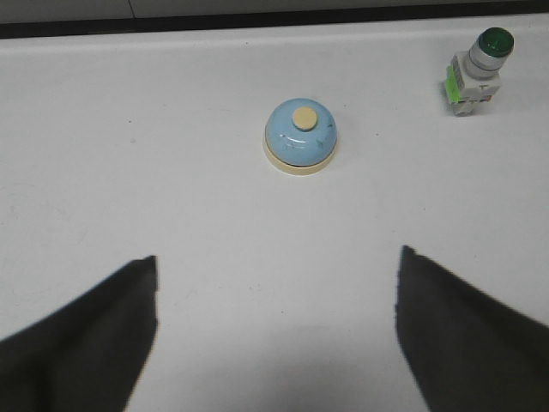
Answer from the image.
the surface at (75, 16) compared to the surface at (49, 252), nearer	The surface at (49, 252).
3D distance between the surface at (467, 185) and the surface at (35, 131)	37 cm.
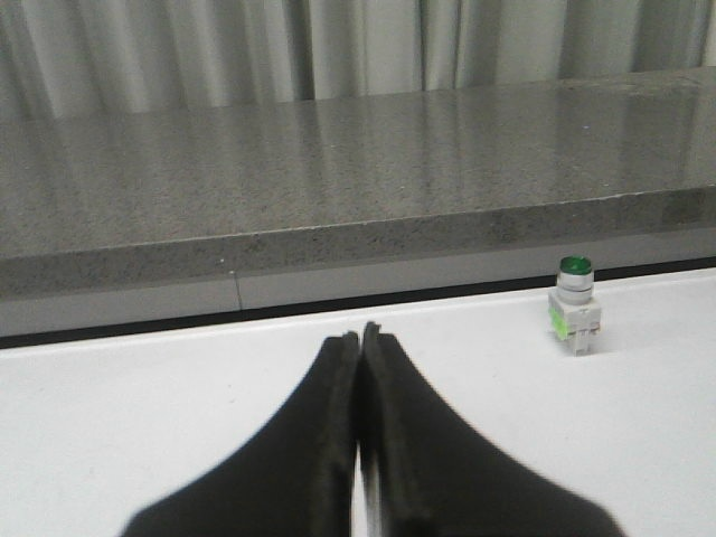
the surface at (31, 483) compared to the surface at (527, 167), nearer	The surface at (31, 483).
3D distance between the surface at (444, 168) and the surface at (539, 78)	65 cm.
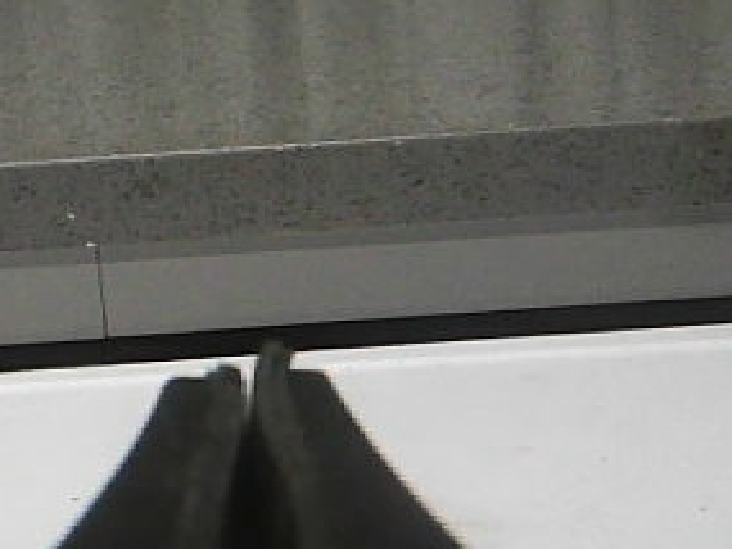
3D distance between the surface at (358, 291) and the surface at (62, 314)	13 cm.
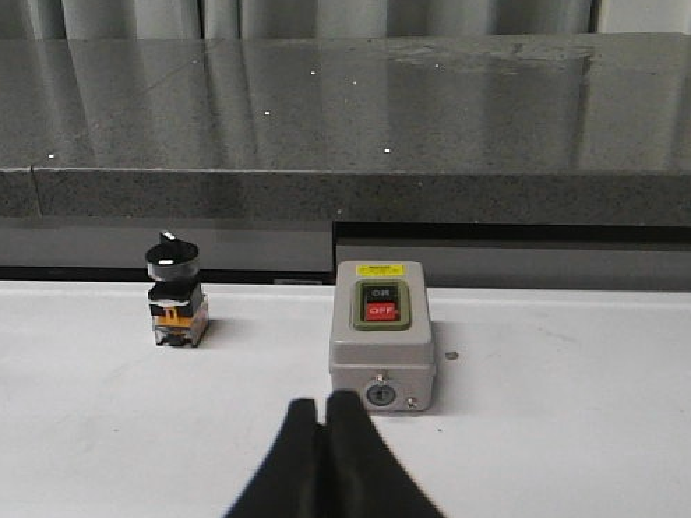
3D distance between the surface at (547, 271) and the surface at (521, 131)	12 cm.
